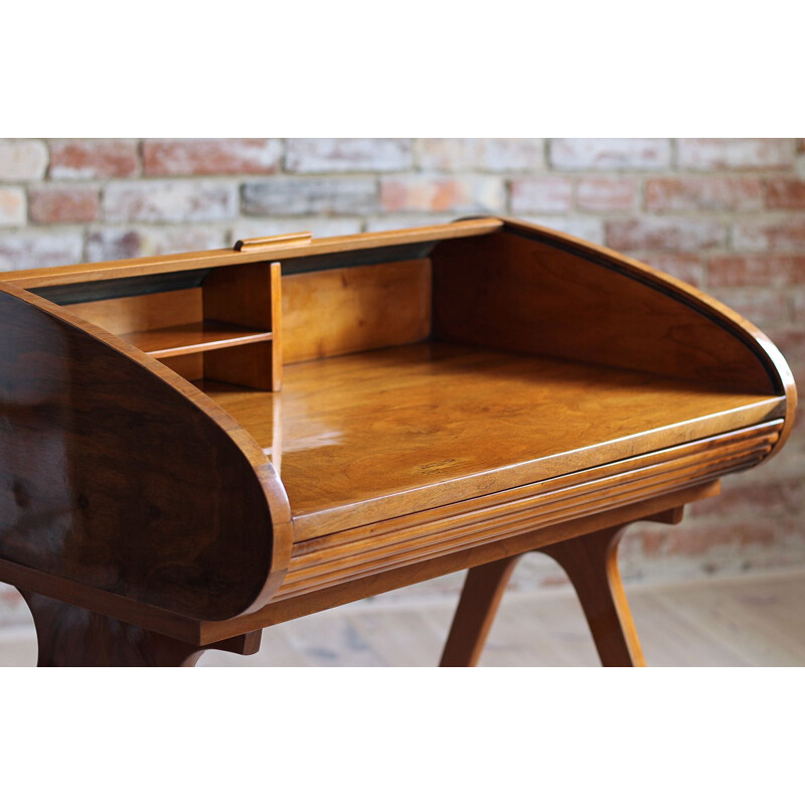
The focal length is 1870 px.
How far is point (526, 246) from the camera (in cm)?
289.9
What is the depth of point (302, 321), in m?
2.822
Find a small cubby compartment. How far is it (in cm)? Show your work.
Location: (192, 319)
Endpoints: (37, 289), (279, 335)
Size in pixels = √((279 - 37)² + (335 - 289)²) = 246 px
Actual size ≈ 34.5 cm
Depth = focal length · actual size / size in pixels = 1870 · 34.5 / 246 = 262.3 cm
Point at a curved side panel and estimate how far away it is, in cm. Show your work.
Location: (598, 313)
Endpoints: (435, 265), (788, 370)
Size in pixels = √((788 - 435)² + (370 - 265)²) = 368 px
Actual size ≈ 55.9 cm
Depth = focal length · actual size / size in pixels = 1870 · 55.9 / 368 = 284.1 cm
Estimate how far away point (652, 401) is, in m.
2.606
